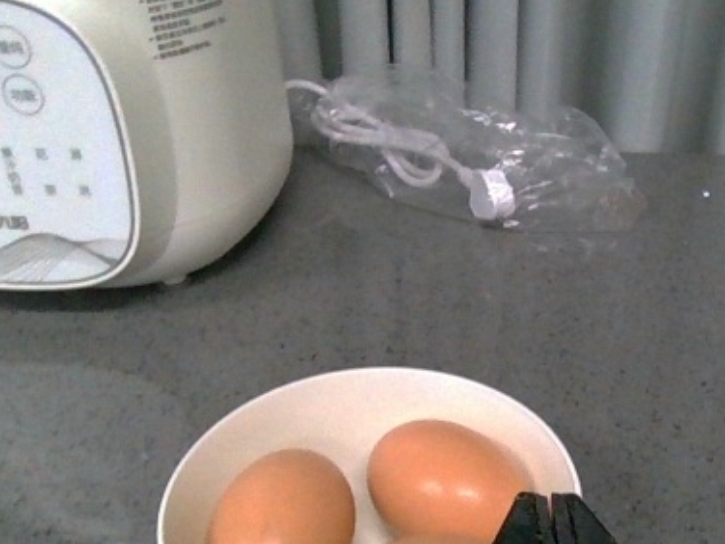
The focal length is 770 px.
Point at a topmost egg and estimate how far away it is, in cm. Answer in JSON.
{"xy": [442, 477], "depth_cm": 23.1}
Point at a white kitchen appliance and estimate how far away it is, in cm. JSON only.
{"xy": [70, 122], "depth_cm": 32.0}
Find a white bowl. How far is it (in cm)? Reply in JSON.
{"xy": [336, 415], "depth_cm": 26.3}
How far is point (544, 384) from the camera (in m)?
0.344
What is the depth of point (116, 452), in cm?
30.0
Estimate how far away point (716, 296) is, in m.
0.417
